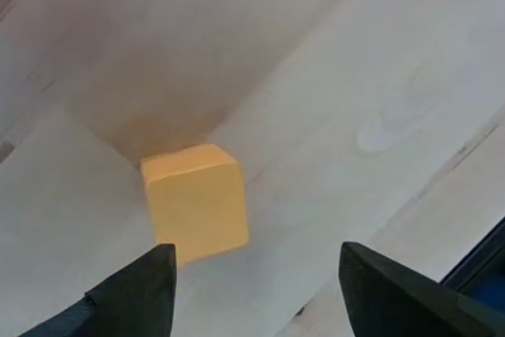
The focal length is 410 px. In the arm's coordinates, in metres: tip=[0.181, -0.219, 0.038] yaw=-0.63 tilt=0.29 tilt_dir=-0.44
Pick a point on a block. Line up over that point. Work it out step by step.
Block: pixel (193, 177)
Spot straight below the gripper: (241, 237)
Offset right in the image ≈ -0.015 m
Offset up in the image ≈ 0.020 m
Image right, in the arm's axes = (cos(yaw), sin(yaw)) = (cos(-0.63), sin(-0.63)) = (0.808, -0.589)
Image up, in the arm's axes = (-sin(yaw), cos(yaw)) = (0.589, 0.808)
Move = offset right × image right + offset up × image up = -0.015 × (0.808, -0.589) + 0.020 × (0.589, 0.808) = (0.000, 0.025) m
Target = tip + move = (0.181, -0.219) + (0.000, 0.025) = (0.181, -0.194) m
Length of the move = √(0.000² + 0.025²) = 0.025 m
Lined up before moving (within 0.02 m)? 0.025 ≥ 0.02, so no
